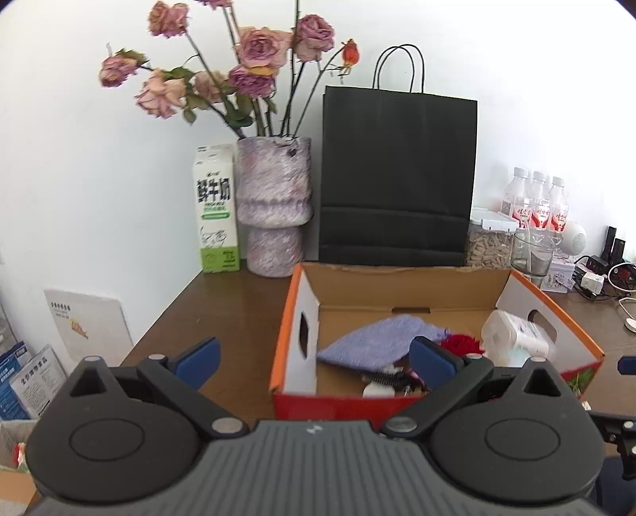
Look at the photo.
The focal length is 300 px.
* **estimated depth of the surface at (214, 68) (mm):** 477
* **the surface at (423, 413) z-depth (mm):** 64
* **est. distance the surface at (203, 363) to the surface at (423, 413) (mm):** 92
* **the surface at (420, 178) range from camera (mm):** 440
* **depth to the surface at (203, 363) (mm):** 117
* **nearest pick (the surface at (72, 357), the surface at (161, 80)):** surface at (161, 80)
